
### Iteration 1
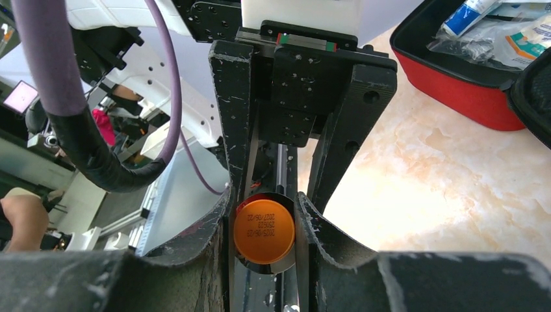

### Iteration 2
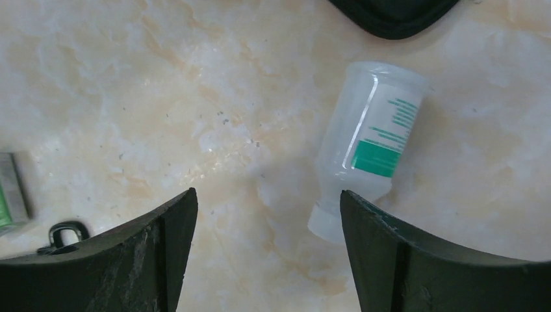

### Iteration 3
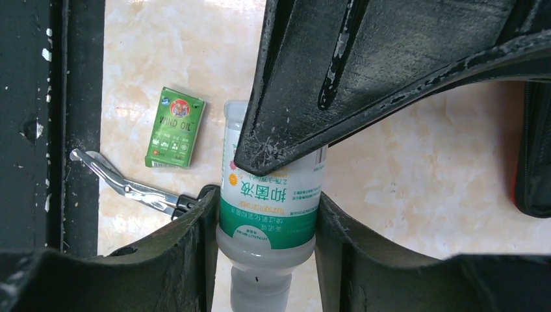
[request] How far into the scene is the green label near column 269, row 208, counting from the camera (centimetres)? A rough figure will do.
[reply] In this image, the depth of the green label near column 269, row 208 is roughly 10cm.
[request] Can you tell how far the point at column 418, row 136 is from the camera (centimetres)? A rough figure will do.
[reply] Relative to the camera, the point at column 418, row 136 sits at a depth of 26cm.
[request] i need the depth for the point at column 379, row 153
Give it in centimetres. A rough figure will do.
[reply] The point at column 379, row 153 is at a depth of 26cm.
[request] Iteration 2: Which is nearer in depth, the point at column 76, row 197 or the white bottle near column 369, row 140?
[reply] Comparing the point at column 76, row 197 and the white bottle near column 369, row 140, the smaller distance from the camera belongs to the white bottle near column 369, row 140.
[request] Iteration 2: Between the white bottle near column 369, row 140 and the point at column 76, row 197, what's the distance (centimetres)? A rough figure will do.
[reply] The white bottle near column 369, row 140 and the point at column 76, row 197 sit about 23cm from each other.
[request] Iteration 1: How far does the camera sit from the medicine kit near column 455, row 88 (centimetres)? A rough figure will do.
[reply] The camera is separated from the medicine kit near column 455, row 88 by 35cm.
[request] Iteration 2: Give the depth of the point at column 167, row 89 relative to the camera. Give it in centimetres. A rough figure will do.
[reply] Relative to the camera, the point at column 167, row 89 sits at a depth of 20cm.
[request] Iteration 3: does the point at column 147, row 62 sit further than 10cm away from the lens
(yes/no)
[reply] yes
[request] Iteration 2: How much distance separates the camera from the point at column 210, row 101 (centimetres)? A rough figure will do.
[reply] The estimated depth of the point at column 210, row 101 from the camera is 20cm.
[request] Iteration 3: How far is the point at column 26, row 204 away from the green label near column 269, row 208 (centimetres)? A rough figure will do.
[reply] The real-world distance between the point at column 26, row 204 and the green label near column 269, row 208 is approximately 25cm.
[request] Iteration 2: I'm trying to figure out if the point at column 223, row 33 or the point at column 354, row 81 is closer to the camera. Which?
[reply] Comparing the point at column 223, row 33 with the point at column 354, row 81, the nearer to the camera is the point at column 354, row 81.
